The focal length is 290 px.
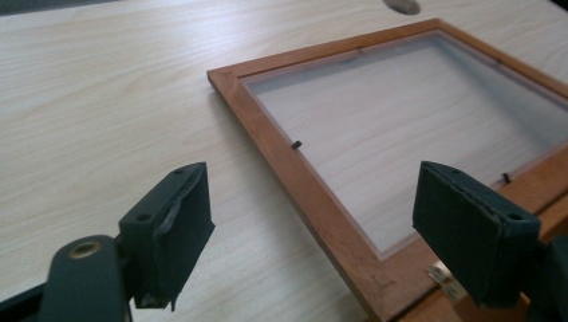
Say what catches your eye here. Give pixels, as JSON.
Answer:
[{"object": "brass hinge", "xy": [444, 278]}]

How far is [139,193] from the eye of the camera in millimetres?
176

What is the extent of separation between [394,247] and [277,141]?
0.326 ft

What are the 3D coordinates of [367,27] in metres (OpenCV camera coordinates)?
(0.092, -0.143, 0.311)

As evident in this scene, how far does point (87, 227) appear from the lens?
0.529 ft

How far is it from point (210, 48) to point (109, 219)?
16.3cm

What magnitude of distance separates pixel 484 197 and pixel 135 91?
225mm

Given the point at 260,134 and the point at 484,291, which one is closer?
the point at 484,291

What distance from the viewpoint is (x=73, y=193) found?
0.170m

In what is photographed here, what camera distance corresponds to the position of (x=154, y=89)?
0.221 m

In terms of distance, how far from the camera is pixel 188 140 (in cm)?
20.1

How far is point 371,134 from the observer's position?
0.231 meters

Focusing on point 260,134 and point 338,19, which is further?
point 338,19

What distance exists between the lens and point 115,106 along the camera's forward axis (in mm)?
207

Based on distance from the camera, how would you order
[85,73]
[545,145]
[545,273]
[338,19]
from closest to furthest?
1. [545,273]
2. [85,73]
3. [545,145]
4. [338,19]

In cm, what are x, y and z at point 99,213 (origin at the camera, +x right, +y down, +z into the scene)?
(-10.6, 3.1, 16.6)

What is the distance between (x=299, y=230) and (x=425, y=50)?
24.8 cm

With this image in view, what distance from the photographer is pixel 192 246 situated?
81mm
